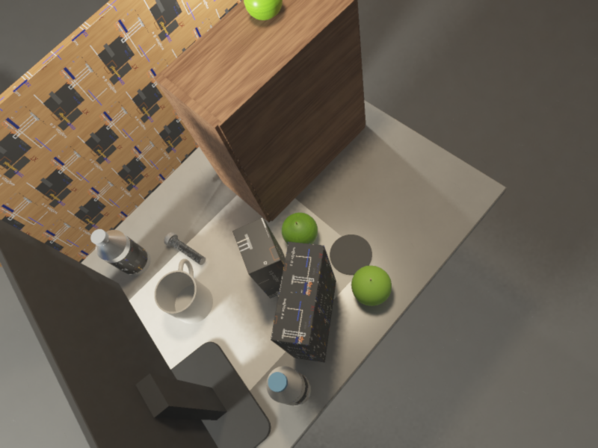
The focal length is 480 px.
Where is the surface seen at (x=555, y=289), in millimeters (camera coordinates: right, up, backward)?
(856, -218, -1611)

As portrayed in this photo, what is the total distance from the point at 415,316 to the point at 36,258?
1265 mm

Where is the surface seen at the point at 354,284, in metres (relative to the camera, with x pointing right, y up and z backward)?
(0.106, -0.114, -0.917)

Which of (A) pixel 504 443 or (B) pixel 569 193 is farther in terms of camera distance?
(B) pixel 569 193

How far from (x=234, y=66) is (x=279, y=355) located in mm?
544

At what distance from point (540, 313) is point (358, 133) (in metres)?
0.959

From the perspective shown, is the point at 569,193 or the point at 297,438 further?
the point at 569,193

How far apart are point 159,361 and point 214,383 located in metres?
0.133

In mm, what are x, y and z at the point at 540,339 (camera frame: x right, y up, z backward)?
(778, -373, -1560)

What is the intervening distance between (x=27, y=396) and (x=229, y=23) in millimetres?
1625

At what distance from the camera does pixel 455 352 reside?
1.587 metres

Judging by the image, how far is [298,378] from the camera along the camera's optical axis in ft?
2.642

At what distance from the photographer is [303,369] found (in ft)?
3.046

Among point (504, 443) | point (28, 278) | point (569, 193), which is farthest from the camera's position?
point (569, 193)

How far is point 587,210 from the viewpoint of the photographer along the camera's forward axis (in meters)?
1.696

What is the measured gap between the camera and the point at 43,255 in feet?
2.359

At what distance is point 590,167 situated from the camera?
175.4 centimetres

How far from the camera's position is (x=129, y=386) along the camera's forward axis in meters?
0.668

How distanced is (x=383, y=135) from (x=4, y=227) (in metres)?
0.765

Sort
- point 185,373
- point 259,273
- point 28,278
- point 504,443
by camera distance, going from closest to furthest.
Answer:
1. point 28,278
2. point 259,273
3. point 185,373
4. point 504,443

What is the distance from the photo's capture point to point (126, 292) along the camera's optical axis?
41.47 inches

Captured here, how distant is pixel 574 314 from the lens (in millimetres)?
1572
